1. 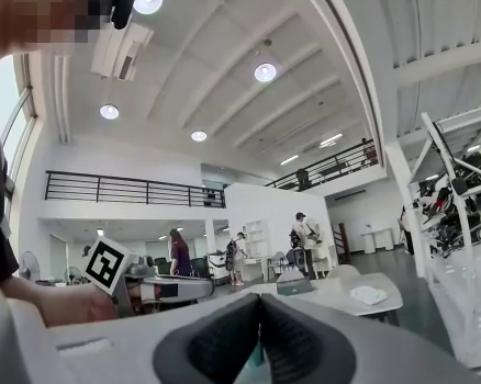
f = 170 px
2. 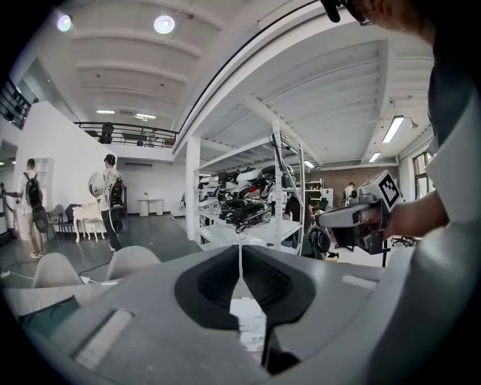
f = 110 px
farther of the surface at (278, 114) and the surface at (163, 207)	surface at (163, 207)
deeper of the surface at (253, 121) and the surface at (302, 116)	surface at (253, 121)
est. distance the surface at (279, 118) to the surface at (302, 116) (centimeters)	51
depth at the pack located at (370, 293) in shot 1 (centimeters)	58
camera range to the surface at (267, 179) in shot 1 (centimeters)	933
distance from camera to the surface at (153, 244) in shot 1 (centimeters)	835
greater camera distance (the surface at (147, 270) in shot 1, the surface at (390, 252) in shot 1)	surface at (390, 252) in shot 1
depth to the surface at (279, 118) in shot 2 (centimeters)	203
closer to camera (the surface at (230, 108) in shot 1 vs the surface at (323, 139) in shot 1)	surface at (230, 108) in shot 1
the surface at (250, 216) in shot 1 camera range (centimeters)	573
